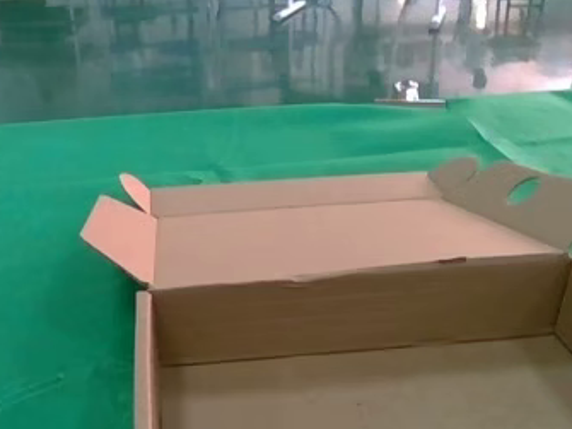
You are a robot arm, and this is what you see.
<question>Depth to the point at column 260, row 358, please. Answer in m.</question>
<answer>The point at column 260, row 358 sits about 0.388 m away.</answer>
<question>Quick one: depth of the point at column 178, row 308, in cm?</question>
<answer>36.6 cm or so.</answer>
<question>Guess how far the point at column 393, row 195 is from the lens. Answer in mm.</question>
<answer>Around 533 mm.</answer>
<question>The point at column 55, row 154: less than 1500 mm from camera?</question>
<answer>Yep.</answer>
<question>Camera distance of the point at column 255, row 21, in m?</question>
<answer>3.820 m.</answer>
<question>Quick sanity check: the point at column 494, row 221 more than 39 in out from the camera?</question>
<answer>Nope.</answer>
